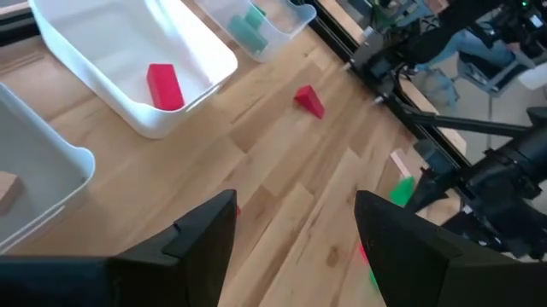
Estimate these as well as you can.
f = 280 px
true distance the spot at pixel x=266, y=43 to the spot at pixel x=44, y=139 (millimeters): 331
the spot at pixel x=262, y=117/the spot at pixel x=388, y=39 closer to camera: spot at pixel x=262, y=117
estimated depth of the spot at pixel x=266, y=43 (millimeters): 458
